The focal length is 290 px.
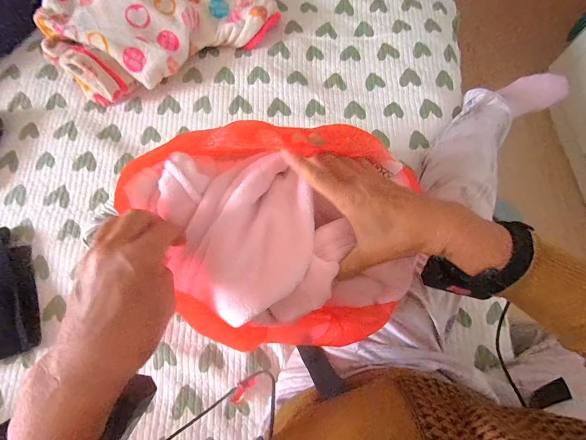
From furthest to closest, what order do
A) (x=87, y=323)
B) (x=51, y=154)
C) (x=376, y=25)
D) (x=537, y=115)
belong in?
(x=537, y=115) → (x=376, y=25) → (x=51, y=154) → (x=87, y=323)

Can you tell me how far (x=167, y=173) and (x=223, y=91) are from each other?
45.8 cm

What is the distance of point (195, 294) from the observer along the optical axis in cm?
30.6

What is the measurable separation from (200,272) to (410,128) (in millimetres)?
562

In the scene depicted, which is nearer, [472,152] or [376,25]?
[472,152]

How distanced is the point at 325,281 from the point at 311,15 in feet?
2.35

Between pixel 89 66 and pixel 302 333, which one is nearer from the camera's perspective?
pixel 302 333

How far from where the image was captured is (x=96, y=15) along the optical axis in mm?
616

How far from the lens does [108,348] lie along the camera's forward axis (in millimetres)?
198

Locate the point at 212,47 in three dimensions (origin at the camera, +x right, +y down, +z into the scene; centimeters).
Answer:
(-19.1, -40.9, 69.5)

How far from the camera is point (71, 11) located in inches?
25.28

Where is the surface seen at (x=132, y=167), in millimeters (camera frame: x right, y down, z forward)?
(-161, -52, 294)

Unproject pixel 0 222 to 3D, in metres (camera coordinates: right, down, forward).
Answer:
(-0.593, 0.005, 0.595)

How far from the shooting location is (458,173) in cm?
52.8

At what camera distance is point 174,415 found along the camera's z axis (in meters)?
0.50

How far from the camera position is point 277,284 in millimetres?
281

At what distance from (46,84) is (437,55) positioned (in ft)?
3.00

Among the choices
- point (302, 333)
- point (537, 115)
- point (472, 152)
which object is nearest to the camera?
point (302, 333)

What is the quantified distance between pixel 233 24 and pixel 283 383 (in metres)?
0.73

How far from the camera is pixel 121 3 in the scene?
0.61 m

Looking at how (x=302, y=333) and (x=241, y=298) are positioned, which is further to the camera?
(x=302, y=333)

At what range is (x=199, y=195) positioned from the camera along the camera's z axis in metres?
0.30

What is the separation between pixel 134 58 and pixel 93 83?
0.10 metres
